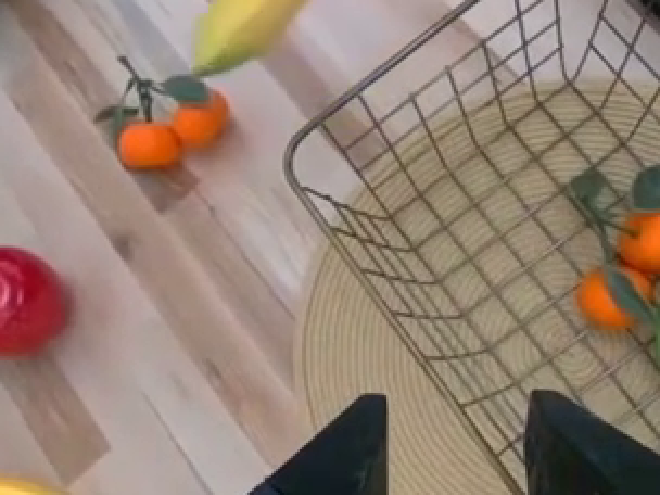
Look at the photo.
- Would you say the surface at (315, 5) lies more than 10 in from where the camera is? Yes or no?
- yes
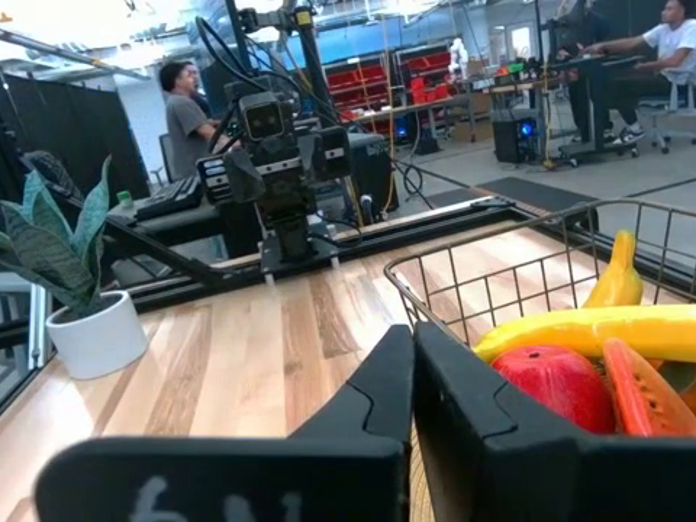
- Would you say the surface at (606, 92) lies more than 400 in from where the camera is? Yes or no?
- no
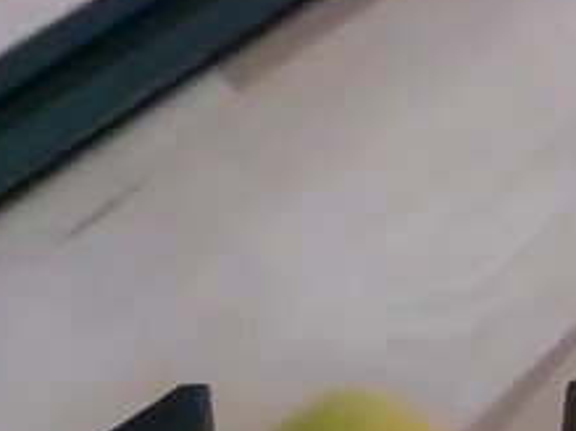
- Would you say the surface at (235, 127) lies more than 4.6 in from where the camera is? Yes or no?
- yes
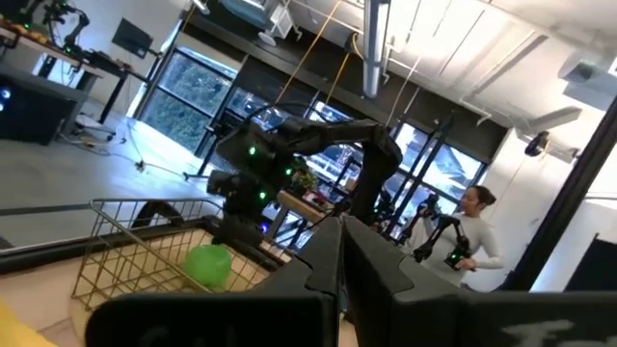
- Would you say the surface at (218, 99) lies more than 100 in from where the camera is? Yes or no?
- yes
